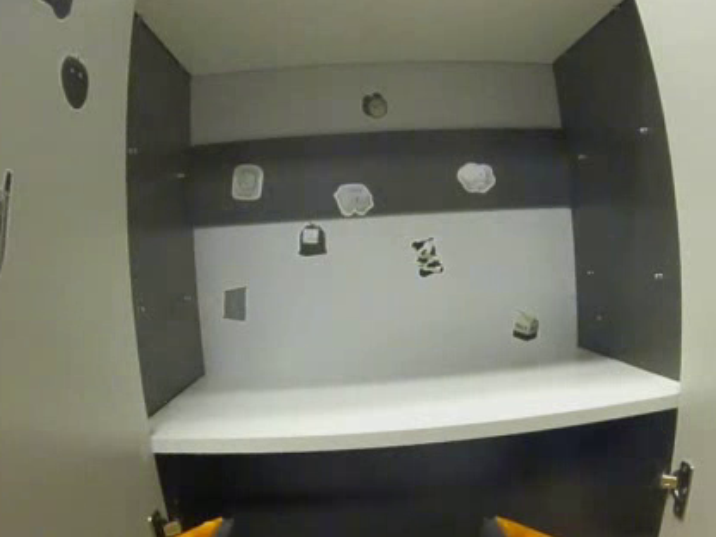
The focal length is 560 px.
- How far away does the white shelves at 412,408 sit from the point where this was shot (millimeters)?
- 474 mm.
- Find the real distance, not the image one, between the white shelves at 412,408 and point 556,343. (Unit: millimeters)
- 303 mm.
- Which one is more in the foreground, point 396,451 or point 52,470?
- Point 52,470.
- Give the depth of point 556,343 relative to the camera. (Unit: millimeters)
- 686 mm.
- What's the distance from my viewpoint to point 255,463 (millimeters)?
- 637 mm.
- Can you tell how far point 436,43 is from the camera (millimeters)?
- 614 mm.
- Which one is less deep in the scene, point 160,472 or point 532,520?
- Point 160,472.
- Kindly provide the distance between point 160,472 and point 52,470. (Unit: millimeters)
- 180 mm.
